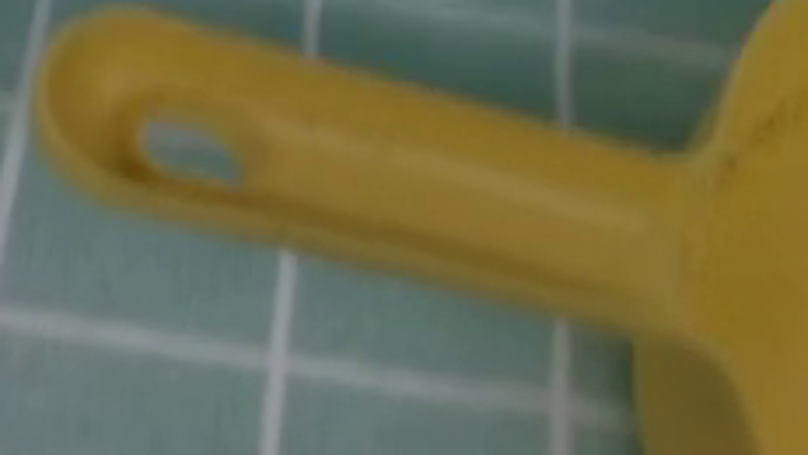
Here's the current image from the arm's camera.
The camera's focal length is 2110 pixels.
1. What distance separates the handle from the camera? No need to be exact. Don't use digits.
Thirteen inches.
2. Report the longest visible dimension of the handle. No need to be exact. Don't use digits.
Four inches.
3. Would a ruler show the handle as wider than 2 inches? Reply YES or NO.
NO.
